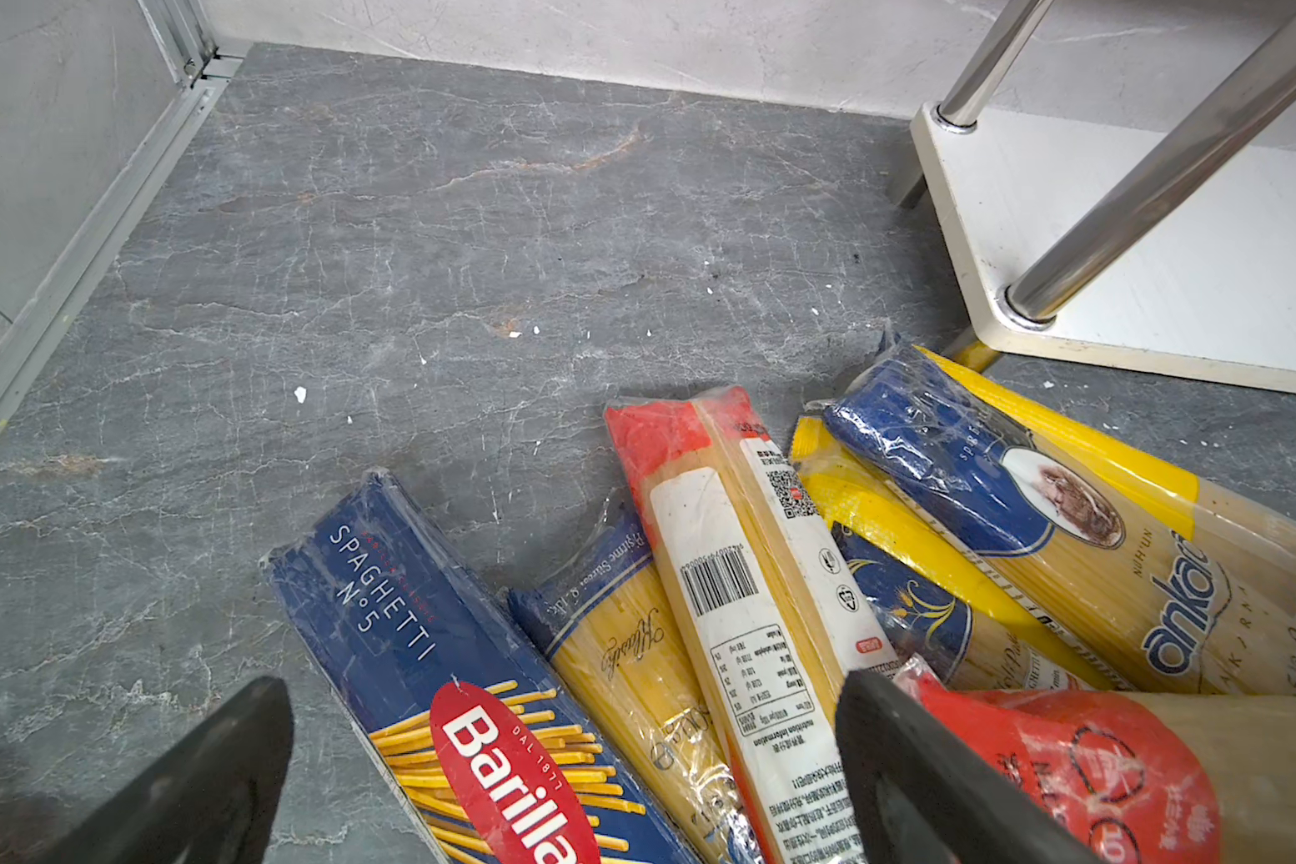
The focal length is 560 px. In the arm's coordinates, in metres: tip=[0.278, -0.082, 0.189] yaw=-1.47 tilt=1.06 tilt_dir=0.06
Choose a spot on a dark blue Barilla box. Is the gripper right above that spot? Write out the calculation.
Dark blue Barilla box: at (460, 700)
Spot straight below the gripper: (534, 760)
Offset right in the image: about -0.028 m
Offset up in the image: about 0.018 m
Image right, in the arm's axes = (cos(yaw), sin(yaw)) = (cos(-1.47), sin(-1.47)) = (0.101, -0.995)
Image up, in the arm's axes = (-sin(yaw), cos(yaw)) = (0.995, 0.101)
Move = offset right * image right + offset up * image up = -0.028 * (0.101, -0.995) + 0.018 * (0.995, 0.101) = (0.015, 0.030) m
Goal = tip + move = (0.278, -0.082) + (0.015, 0.030) = (0.293, -0.052) m
Length of the move = sqrt(0.015^2 + 0.030^2) = 0.034 m
Lined up (within 0.02 m)? 0.034 >= 0.02, so no
